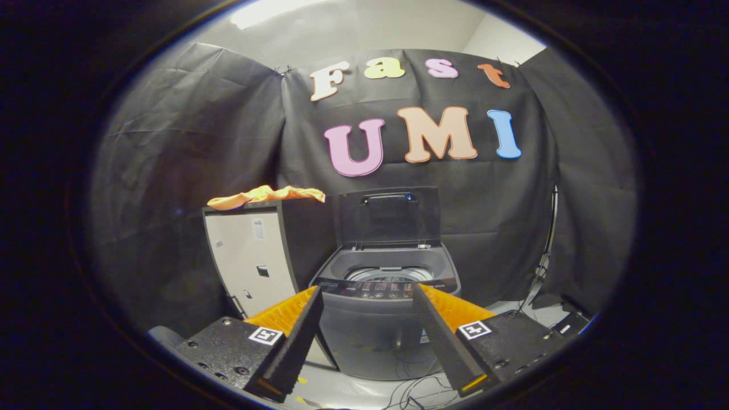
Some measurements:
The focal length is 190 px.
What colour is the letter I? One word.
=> Blue
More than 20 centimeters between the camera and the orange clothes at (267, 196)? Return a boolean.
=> True
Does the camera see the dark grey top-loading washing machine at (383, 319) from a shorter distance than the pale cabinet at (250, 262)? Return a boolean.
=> True
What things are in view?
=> There is a washing machine, a cabinet with a cloth on top, a stand, black curtains, colourful letters and two gripper jaws.
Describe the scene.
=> A wide-angle view shows an open top-loading washing machine in front of black curtains, with a cabinet to its left and a cloth lying on top of it. Large colourful letters on the curtain read "Fast UMI". Two gripper jaws with black-and-white markers reach in from the bottom.
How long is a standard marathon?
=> A standard marathon is about 42.2 kilometres long.
